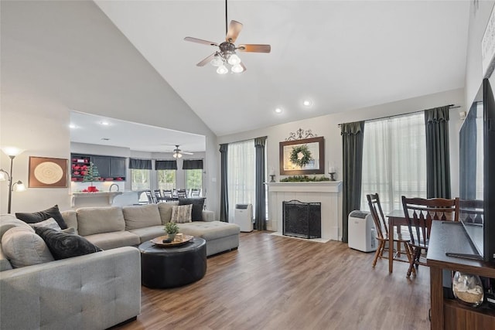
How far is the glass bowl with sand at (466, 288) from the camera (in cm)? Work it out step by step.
Edges: (472, 274), (472, 306)
Real size ≈ 15.3 cm
Size in pixels = 306 - 274 = 32 px
Focal length ≈ 240 px
Depth = focal length * real size / size in pixels = 240 * 15.3 / 32 = 114.8 cm
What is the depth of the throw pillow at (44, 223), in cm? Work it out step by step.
Edges: (29, 224), (60, 227)
Real size ≈ 37.0 cm
Size in pixels = sqrt((60 - 29)^2 + (227 - 224)^2) = 31 px
Depth = focal length * real size / size in pixels = 240 * 37.0 / 31 = 286.5 cm
